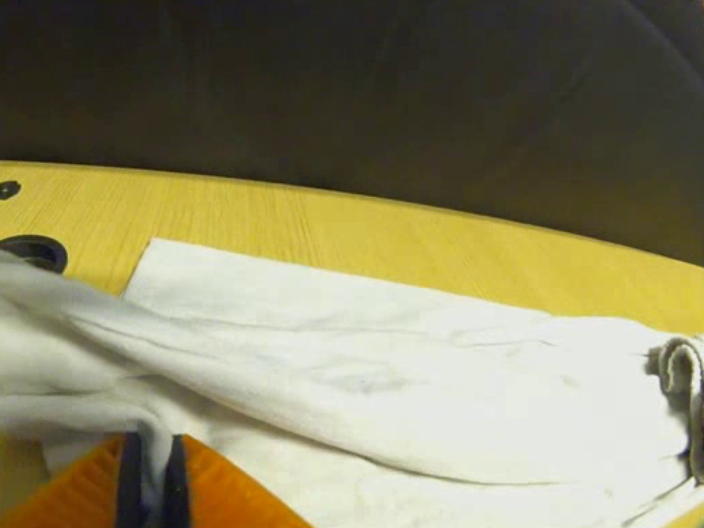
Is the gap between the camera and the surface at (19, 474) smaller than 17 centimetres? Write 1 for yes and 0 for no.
1
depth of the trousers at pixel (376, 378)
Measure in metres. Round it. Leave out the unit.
0.18
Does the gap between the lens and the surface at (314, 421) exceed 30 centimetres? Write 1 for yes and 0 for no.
0
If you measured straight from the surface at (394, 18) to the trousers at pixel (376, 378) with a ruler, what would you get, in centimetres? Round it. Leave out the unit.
21
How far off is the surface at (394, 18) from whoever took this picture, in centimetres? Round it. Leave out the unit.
21
